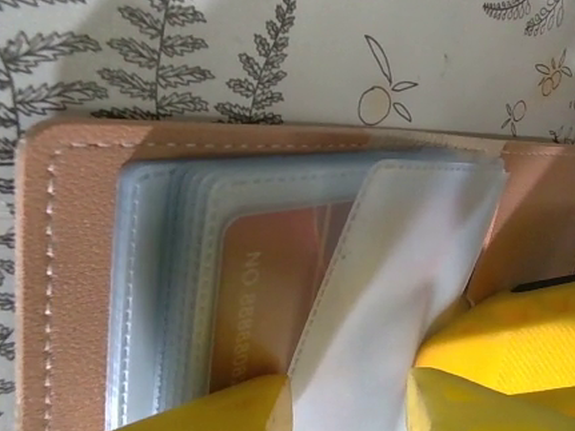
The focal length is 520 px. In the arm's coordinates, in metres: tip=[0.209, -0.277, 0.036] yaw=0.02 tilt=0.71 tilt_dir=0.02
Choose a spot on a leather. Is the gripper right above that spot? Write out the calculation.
Leather: at (72, 159)
Where the gripper would land: (319, 370)
Offset right in the picture: about -0.031 m
Offset up in the picture: about 0.050 m
Picture right, in the arm's axes = (cos(yaw), sin(yaw)) = (cos(0.02), sin(0.02)) = (1.000, 0.020)
Picture up, in the arm's axes = (-sin(yaw), cos(yaw)) = (-0.020, 1.000)
Move = offset right * picture right + offset up * picture up = -0.031 * (1.000, 0.020) + 0.050 * (-0.020, 1.000) = (-0.032, 0.049) m
Target = tip + move = (0.209, -0.277) + (-0.032, 0.049) = (0.177, -0.228) m
Length of the move = sqrt((-0.032)^2 + 0.049^2) = 0.059 m
Lined up (within 0.02 m)? 0.059 >= 0.02, so no
